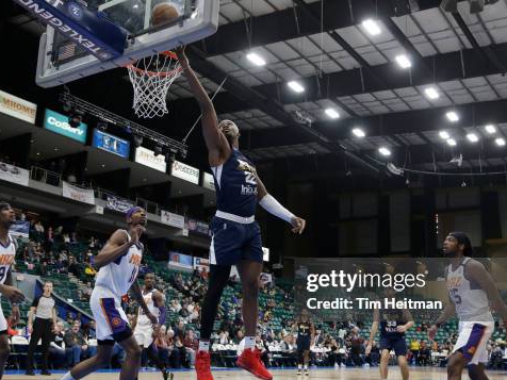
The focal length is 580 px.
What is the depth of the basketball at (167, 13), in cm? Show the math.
Endpoints: (151, 13), (179, 13)
Physical size ≈ 28.6 cm
Size in pixels = 179 - 151 = 28 px
Distance = focal length * physical size / size in pixels = 580 * 28.6 / 28 = 592.4 cm
